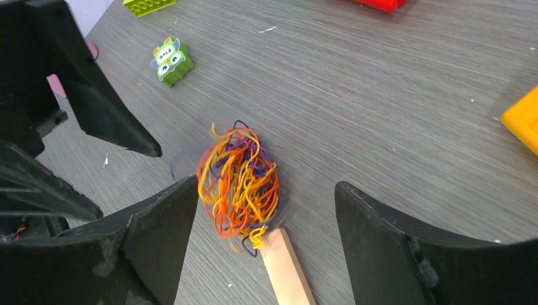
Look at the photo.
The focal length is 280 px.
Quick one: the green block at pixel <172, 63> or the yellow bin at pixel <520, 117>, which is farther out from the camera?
I'd go with the green block.
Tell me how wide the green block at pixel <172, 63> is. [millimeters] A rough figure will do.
I'd say 55 millimetres.
